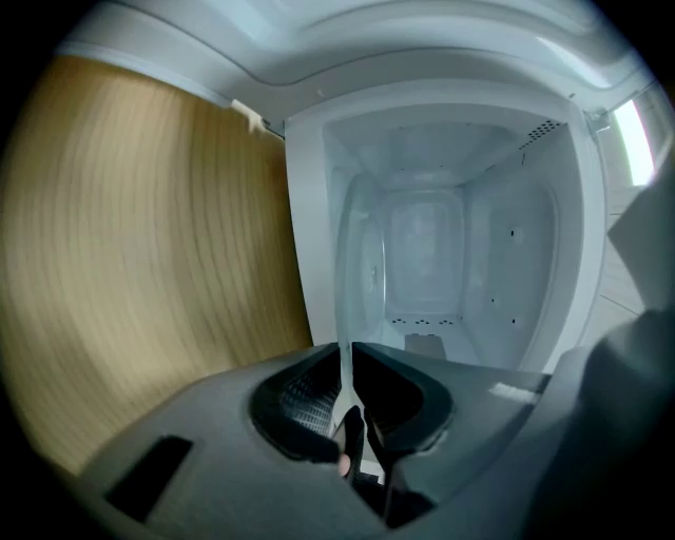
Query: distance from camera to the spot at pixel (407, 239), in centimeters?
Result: Approx. 31.2 centimeters.
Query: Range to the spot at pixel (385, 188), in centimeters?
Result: Approx. 28.1 centimeters.
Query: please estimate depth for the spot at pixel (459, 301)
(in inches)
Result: Approx. 11.6 inches.
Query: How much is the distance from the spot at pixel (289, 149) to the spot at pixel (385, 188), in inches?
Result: Approx. 9.5 inches.
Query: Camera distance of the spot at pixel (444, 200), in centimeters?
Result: Approx. 27.0 centimeters.
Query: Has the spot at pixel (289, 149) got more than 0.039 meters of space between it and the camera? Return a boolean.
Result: True
